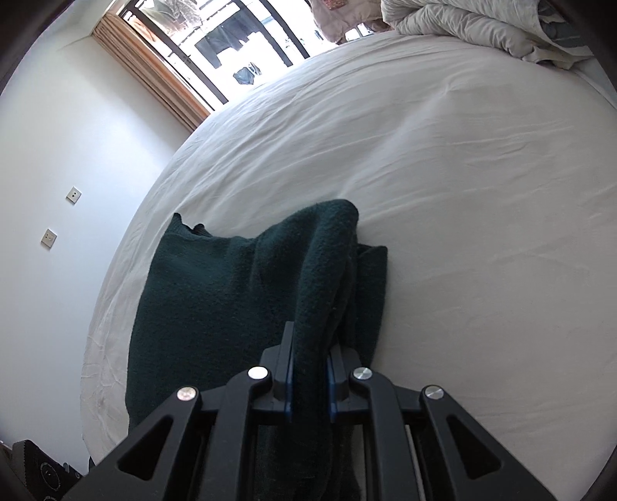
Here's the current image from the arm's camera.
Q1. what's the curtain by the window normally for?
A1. blocking light and giving privacy

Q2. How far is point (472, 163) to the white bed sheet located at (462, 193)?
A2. Roughly 4.9 cm.

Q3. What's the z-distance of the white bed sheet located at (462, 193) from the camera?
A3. Roughly 17.3 cm.

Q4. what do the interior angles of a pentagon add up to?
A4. 540 degrees

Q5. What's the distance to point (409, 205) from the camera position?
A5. Roughly 19.3 cm.

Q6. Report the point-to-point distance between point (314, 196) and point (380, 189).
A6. Roughly 7.6 cm.

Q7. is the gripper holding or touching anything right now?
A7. Yes, its jaws are closed on a fold of dark green fabric.

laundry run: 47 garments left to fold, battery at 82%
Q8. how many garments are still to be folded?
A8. 47 garments

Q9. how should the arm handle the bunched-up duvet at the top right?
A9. Grip a thick fold firmly and pull slowly so it doesn't slip or snag.

